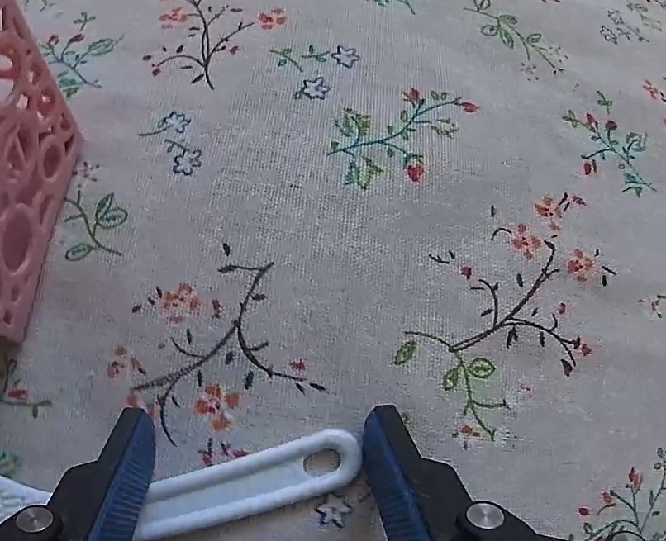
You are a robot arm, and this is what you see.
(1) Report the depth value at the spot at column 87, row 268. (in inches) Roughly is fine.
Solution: 5 in
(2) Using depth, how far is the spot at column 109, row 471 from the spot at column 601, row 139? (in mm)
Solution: 188 mm
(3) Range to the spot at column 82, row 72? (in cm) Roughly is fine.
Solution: 15 cm
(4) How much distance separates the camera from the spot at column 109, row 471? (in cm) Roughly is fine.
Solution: 9 cm
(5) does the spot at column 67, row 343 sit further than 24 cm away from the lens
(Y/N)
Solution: N
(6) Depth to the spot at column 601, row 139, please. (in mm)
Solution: 167 mm
